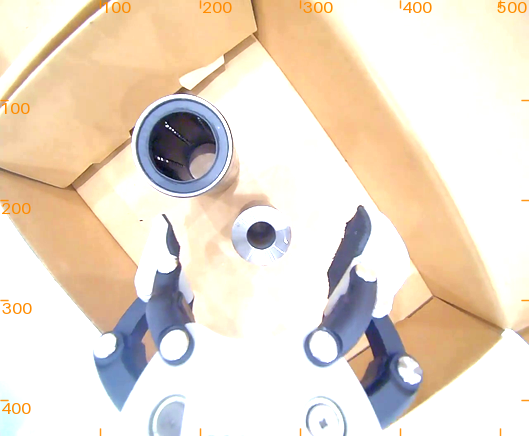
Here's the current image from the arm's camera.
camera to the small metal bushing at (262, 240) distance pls 12.2 cm.
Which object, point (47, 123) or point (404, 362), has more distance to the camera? Point (47, 123).
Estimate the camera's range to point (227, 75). 15.3 cm.
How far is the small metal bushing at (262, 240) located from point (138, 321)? 7.3 cm.
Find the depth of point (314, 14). 9.4 cm.
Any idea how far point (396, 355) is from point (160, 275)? 9.4 cm.
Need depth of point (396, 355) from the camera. 6.5 cm.
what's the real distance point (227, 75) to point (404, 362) 19.8 cm.
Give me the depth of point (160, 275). 8.0 cm.
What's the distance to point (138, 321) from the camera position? 7.8 cm.
